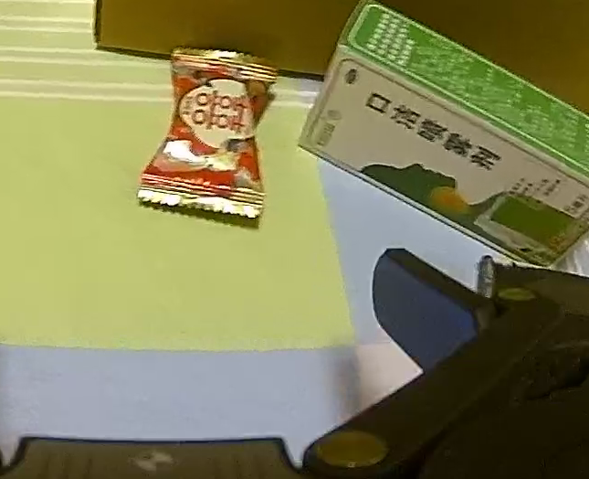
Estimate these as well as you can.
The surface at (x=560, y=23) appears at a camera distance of 251 mm.
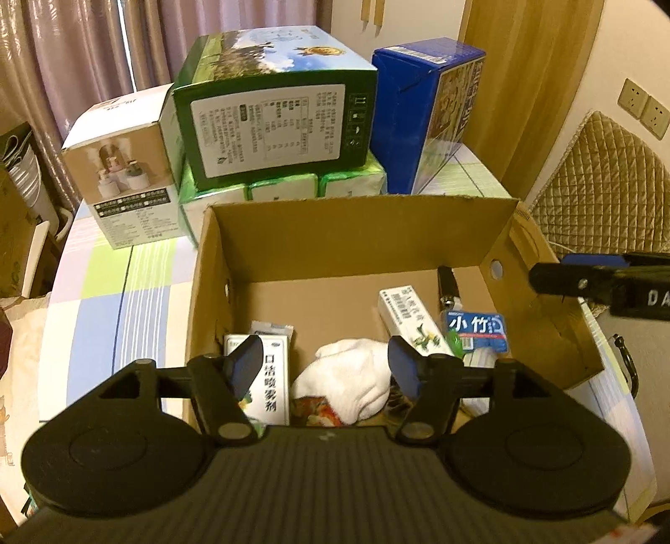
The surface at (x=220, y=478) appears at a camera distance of 45 mm.
